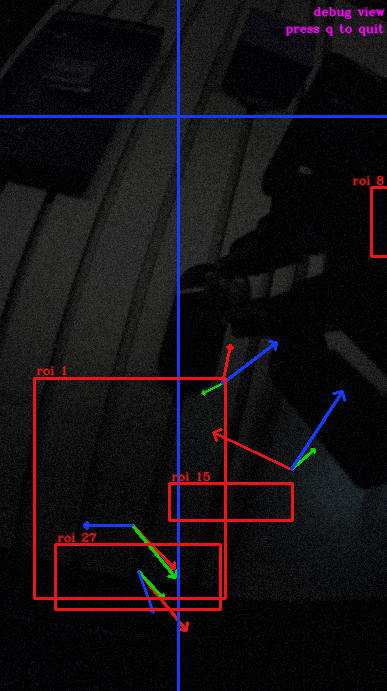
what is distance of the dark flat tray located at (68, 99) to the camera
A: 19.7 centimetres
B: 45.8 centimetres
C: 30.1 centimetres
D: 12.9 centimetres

C

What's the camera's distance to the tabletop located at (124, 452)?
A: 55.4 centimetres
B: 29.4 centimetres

B

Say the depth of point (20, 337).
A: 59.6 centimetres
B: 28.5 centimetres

B

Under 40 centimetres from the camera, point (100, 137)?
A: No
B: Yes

B

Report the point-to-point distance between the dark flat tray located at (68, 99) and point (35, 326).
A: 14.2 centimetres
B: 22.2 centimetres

B

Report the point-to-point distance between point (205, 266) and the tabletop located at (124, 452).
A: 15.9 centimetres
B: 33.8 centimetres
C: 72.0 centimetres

A

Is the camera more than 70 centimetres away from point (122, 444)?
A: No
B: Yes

A

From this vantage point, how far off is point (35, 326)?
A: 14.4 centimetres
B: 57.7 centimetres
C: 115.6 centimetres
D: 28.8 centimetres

D

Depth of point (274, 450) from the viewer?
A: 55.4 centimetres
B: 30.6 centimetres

B

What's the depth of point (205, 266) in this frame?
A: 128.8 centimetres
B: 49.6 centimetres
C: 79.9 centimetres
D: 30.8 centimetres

D

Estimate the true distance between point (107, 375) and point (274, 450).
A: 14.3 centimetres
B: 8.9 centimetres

A

